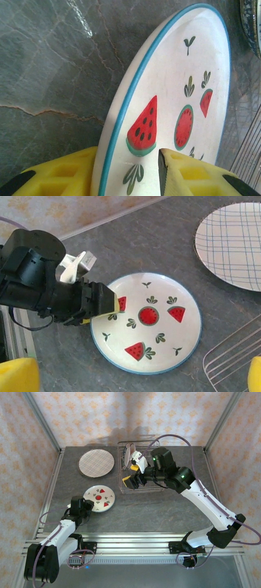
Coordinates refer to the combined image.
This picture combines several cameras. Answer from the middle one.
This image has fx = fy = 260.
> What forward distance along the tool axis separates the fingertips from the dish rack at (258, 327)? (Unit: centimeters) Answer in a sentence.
Along where the gripper points, the separation between its tips and the dish rack at (258, 327) is 31.0 centimeters.
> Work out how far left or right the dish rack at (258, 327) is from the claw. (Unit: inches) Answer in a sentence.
Seen from the wrist camera, the dish rack at (258, 327) is offset from the fingertips by 8.4 inches right.
